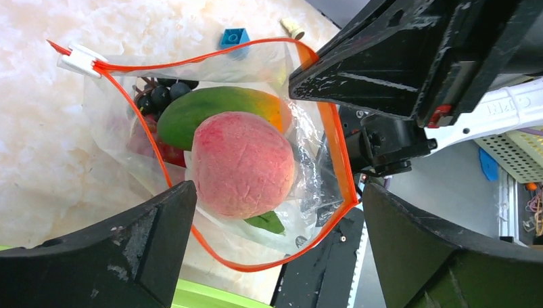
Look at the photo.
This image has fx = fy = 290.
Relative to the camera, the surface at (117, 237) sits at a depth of 81 mm.
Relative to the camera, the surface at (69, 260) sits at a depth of 62 mm.
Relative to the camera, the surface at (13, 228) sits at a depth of 276 mm.
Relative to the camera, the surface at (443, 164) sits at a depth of 622 mm.
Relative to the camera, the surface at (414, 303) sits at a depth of 91 mm.
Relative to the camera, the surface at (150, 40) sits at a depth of 383 mm.
